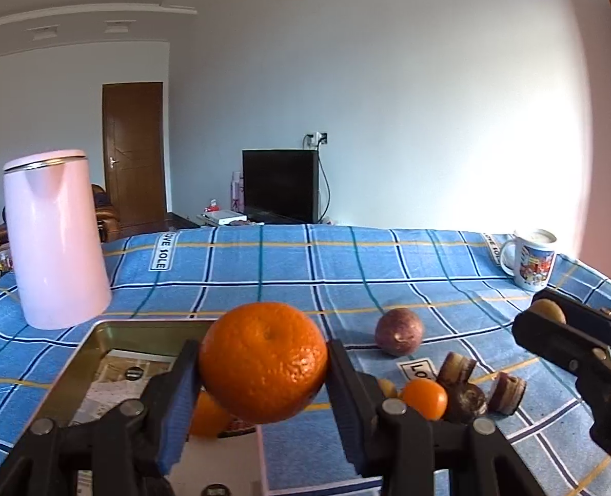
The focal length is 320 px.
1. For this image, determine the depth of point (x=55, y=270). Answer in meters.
I'd say 0.279 m.
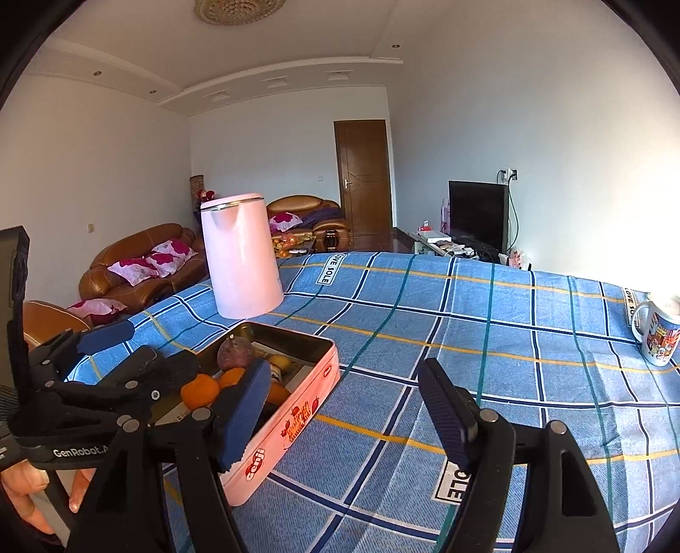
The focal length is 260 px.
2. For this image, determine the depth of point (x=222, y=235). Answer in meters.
I'd say 0.392 m.
